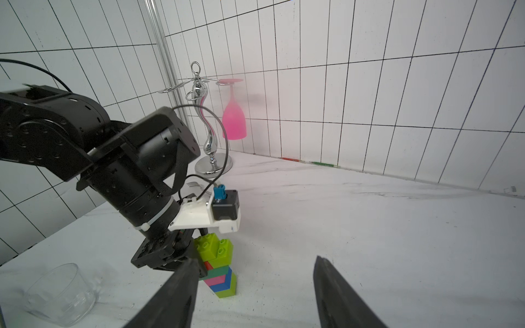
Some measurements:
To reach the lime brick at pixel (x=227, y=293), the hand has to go left.
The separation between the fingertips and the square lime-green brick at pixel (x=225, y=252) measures 21 cm.
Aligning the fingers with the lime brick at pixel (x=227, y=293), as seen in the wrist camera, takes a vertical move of 24 cm down.
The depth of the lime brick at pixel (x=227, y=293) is 32 cm.
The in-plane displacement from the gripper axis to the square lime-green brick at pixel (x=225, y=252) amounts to 5 cm left and 15 cm down.
